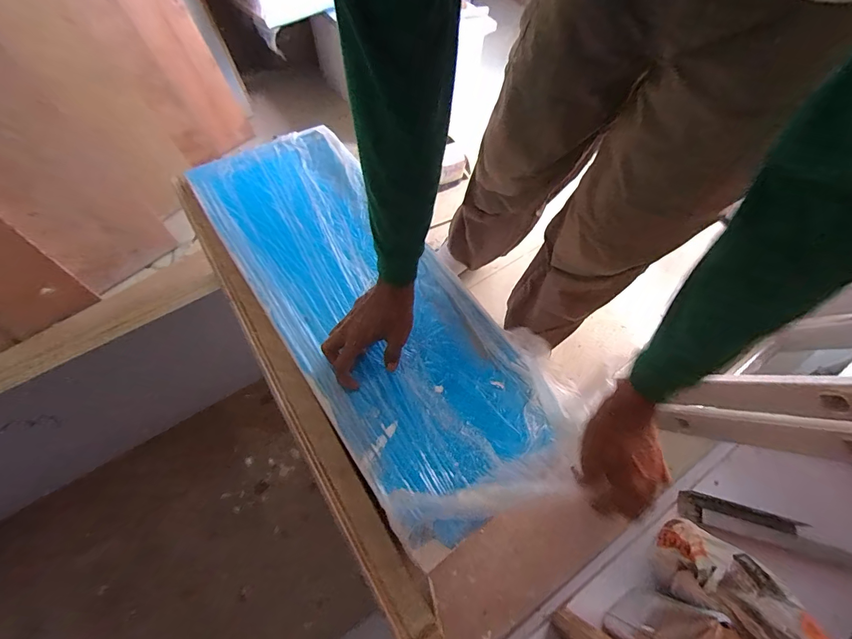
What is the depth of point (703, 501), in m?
0.810
